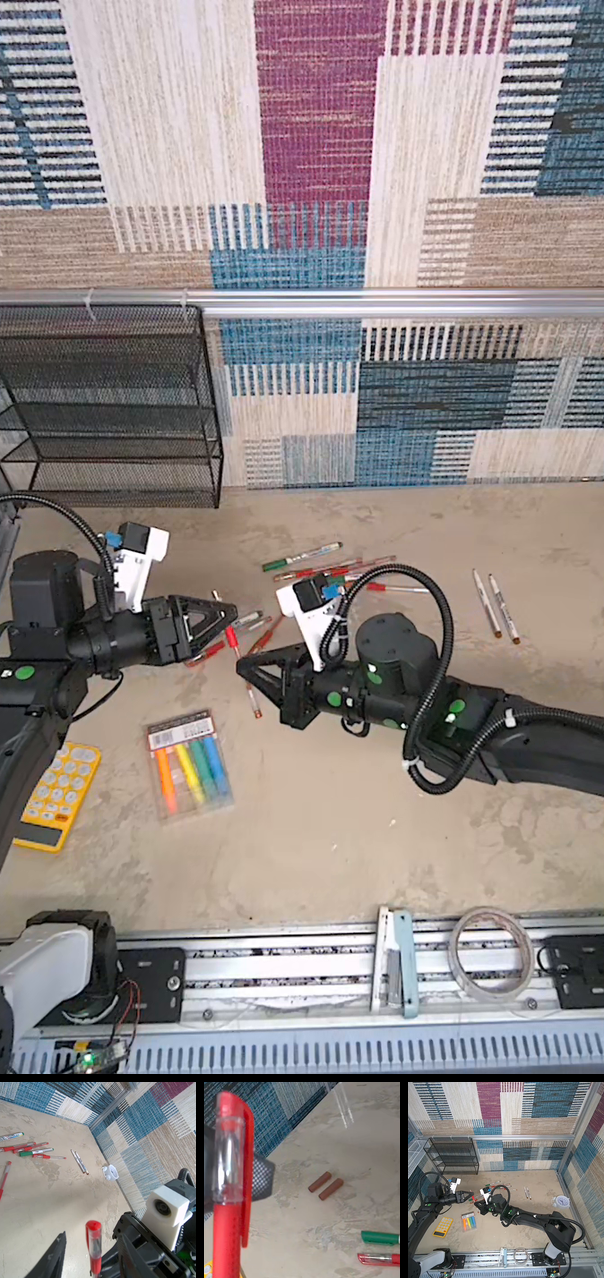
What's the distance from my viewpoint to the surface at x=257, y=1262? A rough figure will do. 40 centimetres
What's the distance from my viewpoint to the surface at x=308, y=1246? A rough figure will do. 39 centimetres
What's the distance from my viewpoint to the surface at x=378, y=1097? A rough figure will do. 58 centimetres
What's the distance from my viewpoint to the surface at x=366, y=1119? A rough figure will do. 55 centimetres
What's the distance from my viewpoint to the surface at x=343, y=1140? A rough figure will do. 53 centimetres
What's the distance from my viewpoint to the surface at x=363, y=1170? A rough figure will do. 46 centimetres
